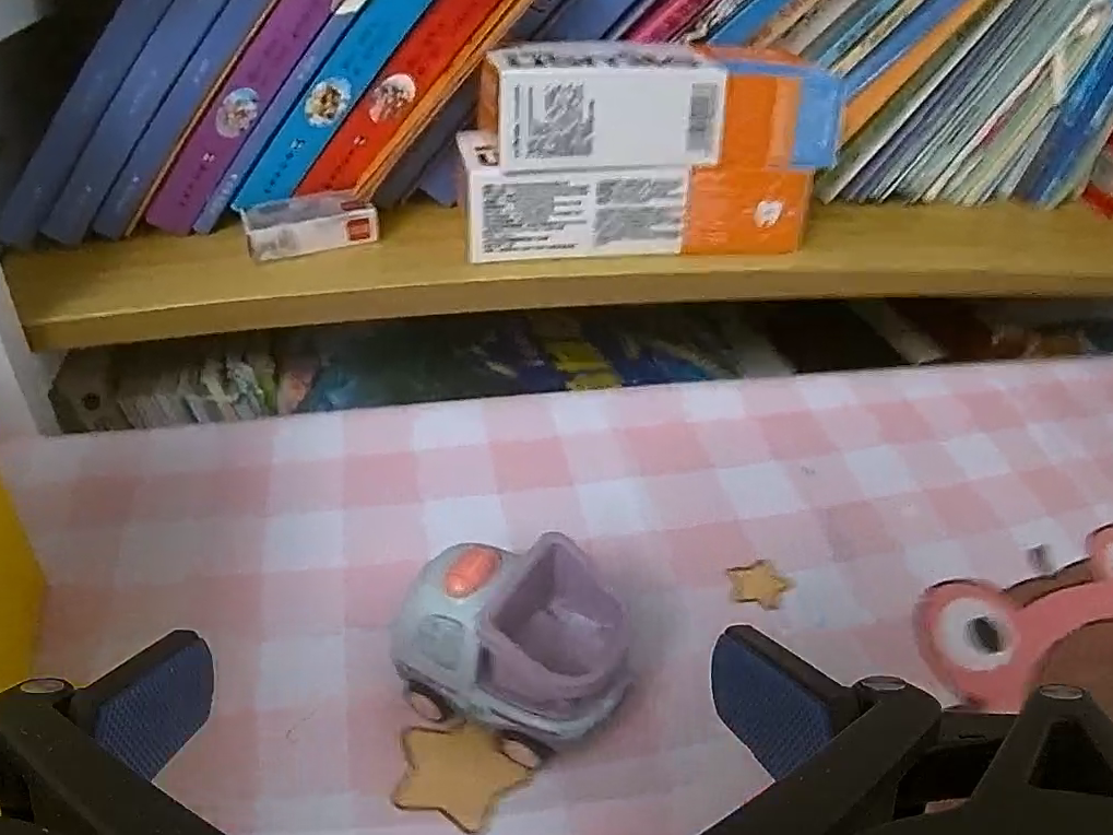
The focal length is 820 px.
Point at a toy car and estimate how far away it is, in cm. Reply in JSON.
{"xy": [504, 639], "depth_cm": 18.0}
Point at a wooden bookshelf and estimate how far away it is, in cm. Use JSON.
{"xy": [139, 289], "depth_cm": 31.8}
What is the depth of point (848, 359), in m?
0.466
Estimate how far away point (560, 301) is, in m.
0.323
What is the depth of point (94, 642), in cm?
23.0
